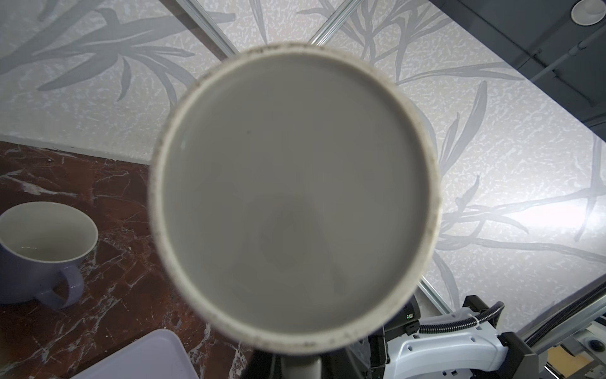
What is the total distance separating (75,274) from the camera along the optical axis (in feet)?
0.855

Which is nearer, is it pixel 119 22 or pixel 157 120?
pixel 119 22

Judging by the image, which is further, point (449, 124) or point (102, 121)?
point (449, 124)

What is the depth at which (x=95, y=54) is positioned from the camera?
0.400 meters

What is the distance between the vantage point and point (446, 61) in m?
0.653

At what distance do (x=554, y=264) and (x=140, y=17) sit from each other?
111.1cm

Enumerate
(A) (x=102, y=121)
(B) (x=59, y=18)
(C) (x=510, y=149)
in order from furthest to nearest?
(C) (x=510, y=149), (A) (x=102, y=121), (B) (x=59, y=18)

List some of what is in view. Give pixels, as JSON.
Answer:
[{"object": "purple mug", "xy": [43, 253]}]

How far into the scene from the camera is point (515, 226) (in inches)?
23.24

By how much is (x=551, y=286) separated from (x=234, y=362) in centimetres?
81.5

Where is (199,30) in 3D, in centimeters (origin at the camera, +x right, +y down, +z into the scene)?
(-23.7, -34.3, 49.2)

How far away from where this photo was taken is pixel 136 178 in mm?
541

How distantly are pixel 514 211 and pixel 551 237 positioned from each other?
10.1cm

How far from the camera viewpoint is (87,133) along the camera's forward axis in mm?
485

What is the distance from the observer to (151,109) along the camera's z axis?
549 millimetres

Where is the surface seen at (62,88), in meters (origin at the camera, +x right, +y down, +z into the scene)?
(-0.454, -0.177, 0.403)

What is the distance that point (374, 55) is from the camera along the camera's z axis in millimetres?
714

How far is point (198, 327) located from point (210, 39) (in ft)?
1.989
